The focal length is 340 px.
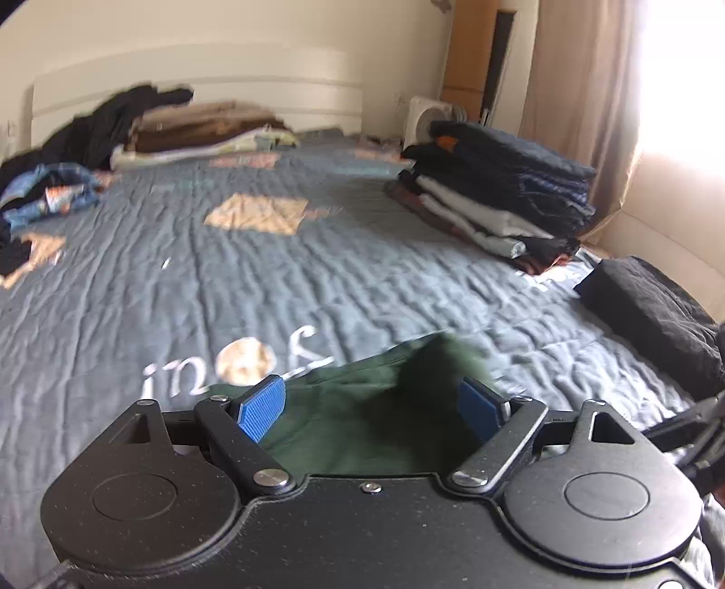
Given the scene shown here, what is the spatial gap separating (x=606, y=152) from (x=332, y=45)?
1411 mm

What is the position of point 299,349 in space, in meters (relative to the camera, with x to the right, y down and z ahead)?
(-0.074, 0.051, 0.344)

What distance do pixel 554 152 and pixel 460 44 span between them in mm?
1489

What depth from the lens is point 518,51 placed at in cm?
132.6

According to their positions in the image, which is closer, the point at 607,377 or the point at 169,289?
the point at 607,377

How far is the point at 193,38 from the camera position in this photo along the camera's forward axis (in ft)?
3.421

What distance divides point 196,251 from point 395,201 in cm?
47.4

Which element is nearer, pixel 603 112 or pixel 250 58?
pixel 603 112

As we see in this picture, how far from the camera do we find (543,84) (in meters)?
1.256

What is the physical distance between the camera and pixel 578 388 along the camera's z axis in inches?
12.84

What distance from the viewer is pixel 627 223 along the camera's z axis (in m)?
1.079

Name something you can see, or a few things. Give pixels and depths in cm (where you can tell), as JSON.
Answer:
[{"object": "grey-blue quilt", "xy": [272, 281], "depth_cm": 43.7}, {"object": "dark green garment", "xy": [363, 422]}, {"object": "green cloth", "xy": [447, 363]}]

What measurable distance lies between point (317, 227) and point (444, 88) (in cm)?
170.7

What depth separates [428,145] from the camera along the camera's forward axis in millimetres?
766

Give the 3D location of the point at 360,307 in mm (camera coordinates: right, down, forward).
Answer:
(-12, 10, 417)

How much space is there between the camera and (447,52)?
1600 millimetres

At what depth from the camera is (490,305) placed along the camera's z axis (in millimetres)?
453

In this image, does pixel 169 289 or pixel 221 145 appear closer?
pixel 169 289
